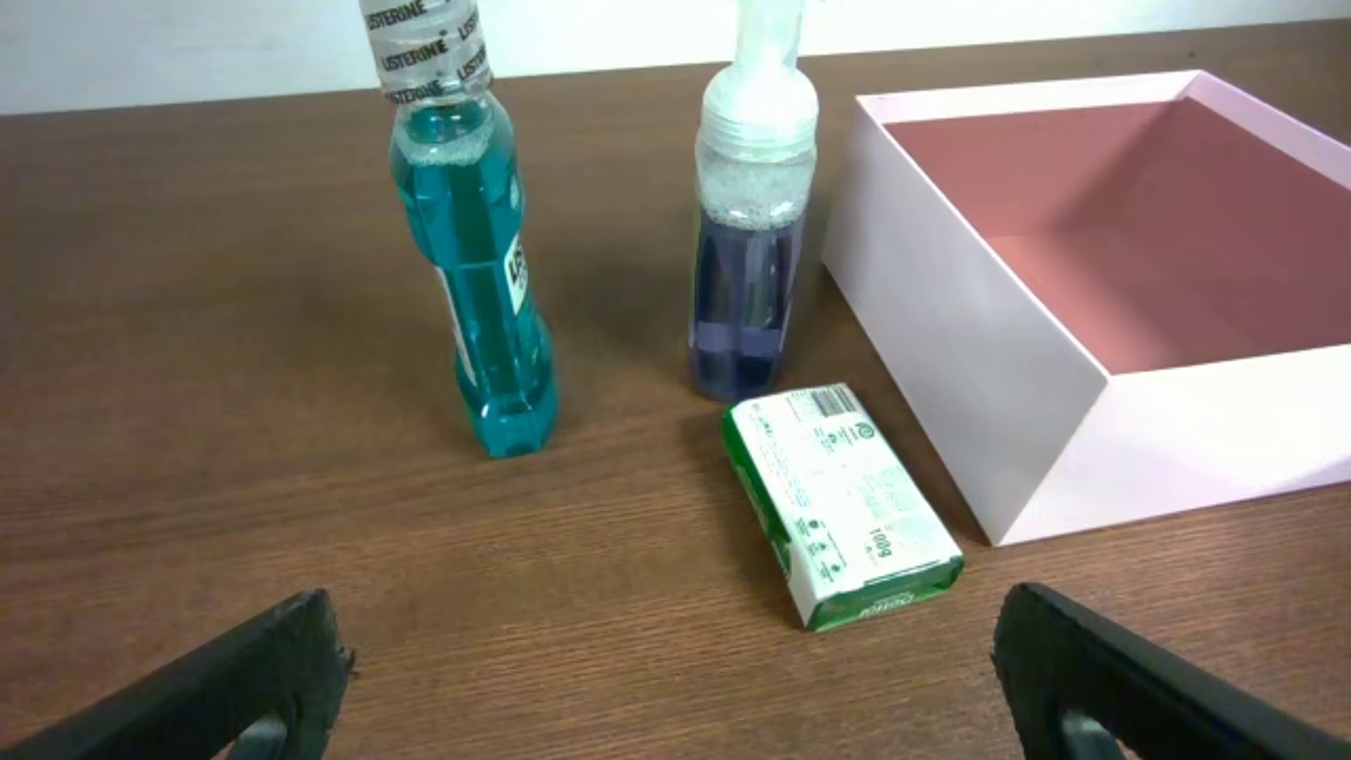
Query: which way does the soap box near (870,556) need to move to get to the blue mouthwash bottle near (452,146)? left or right?
Result: Left
Query: If the plastic bottle near (756,129) were picked up and set down at the blue mouthwash bottle near (452,146), which way would it have moved across the image: left or right?
Result: Left
Query: Given a 100 millimetres finger opening, is the soap box near (870,556) narrow enough? Reply YES or NO.
Result: YES
Query: Regarding the picture, is the soap box near (870,556) down or up from the plastic bottle near (756,129)?
Result: Down
